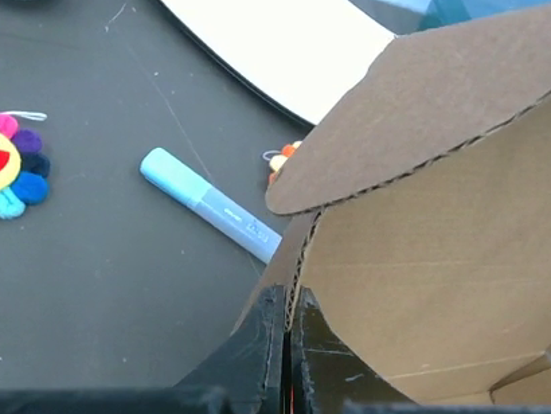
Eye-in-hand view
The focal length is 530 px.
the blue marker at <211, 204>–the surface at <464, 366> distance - 190 mm
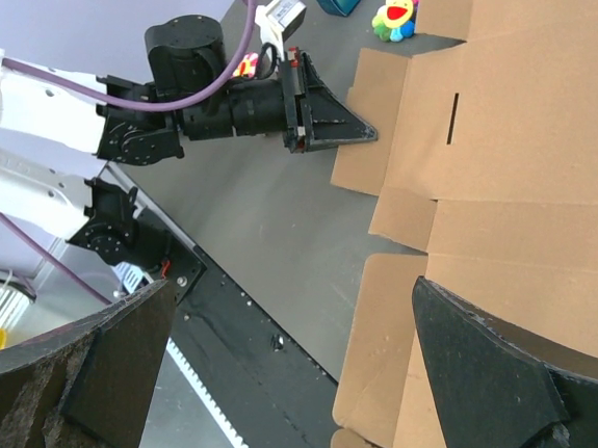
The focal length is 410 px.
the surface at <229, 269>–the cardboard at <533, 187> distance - 360 mm
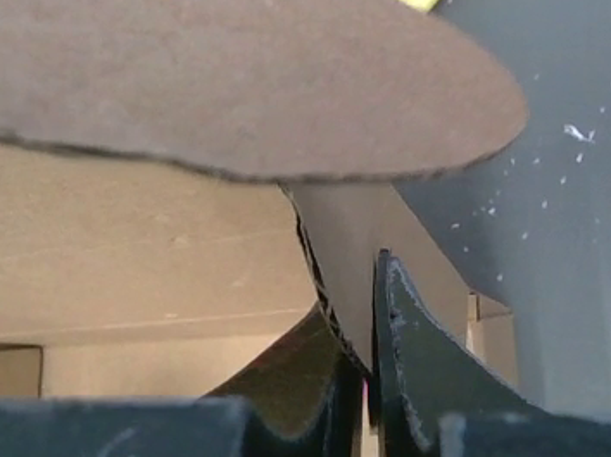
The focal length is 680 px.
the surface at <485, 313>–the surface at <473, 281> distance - 28 mm
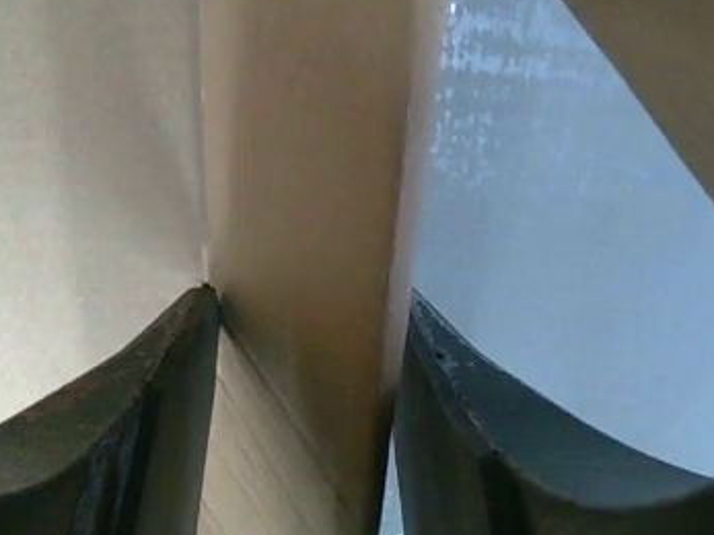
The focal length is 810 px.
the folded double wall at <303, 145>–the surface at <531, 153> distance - 65 mm
